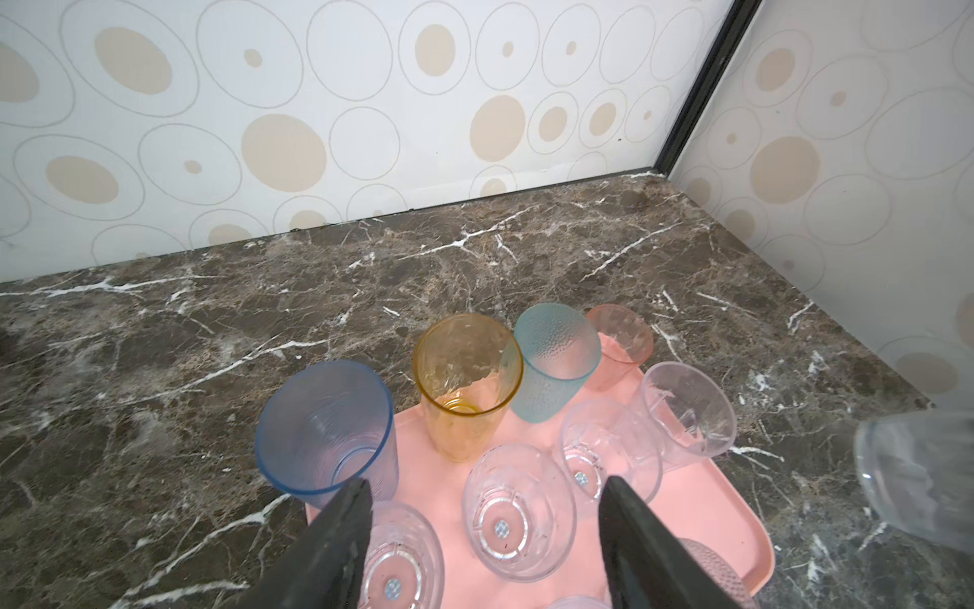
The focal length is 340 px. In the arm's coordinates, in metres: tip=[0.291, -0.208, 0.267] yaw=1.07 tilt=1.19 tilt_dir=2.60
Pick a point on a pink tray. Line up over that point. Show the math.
Pink tray: pixel (698, 504)
Where the gripper would land: (450, 588)
Error right in the image ~ 0.244 m
Error up in the image ~ 0.061 m
Image right, in the arm's axes = (cos(yaw), sin(yaw)) = (cos(1.07), sin(1.07)) = (0.480, 0.877)
Image up, in the arm's axes = (-sin(yaw), cos(yaw)) = (-0.877, 0.480)
Move = error right * image right + error up * image up = 0.244 * (0.480, 0.877) + 0.061 * (-0.877, 0.480) = (0.064, 0.243) m
Goal = tip + move = (0.291, -0.208) + (0.064, 0.243) = (0.355, 0.035) m
Distance to move = sqrt(0.064**2 + 0.243**2) = 0.251 m
Lined up before moving (within 0.02 m)? 0.251 >= 0.02, so no
